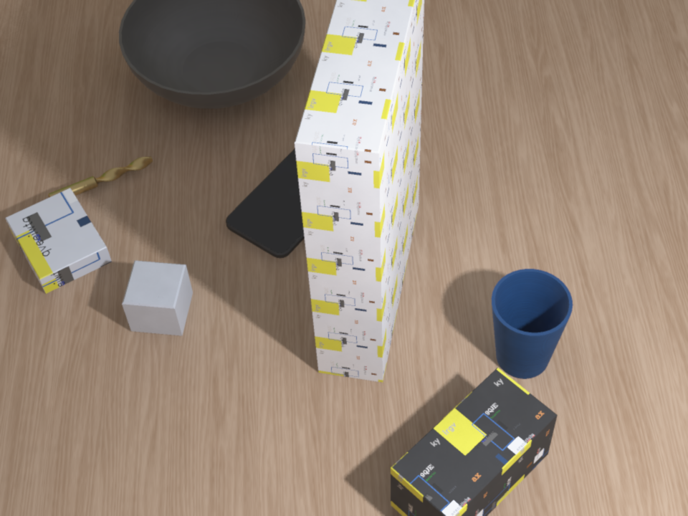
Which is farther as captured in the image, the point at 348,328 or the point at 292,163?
the point at 292,163

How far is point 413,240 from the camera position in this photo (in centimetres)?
114.1

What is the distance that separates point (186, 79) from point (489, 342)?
45.9 cm

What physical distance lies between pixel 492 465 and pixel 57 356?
42.1cm

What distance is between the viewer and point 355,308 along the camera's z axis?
3.142 feet

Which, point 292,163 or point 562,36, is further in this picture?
point 562,36

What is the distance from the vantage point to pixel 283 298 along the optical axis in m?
1.106

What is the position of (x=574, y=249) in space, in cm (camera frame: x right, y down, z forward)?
(22.3, -0.8, 112.8)

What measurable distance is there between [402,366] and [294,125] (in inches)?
12.45

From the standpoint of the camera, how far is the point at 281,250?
3.705ft

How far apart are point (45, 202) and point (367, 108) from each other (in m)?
0.461

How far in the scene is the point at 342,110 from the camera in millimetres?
818

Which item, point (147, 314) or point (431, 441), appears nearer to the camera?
point (431, 441)

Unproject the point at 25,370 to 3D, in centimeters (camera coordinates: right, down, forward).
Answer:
(-29.3, 10.4, 106.9)

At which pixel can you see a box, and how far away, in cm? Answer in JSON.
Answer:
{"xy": [58, 240], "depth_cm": 112.5}

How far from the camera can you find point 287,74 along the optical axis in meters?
1.280

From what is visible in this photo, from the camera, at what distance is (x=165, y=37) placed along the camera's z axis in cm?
129.8

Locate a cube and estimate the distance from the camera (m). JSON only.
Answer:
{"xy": [158, 297], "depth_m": 1.052}

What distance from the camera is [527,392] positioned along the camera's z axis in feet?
3.133
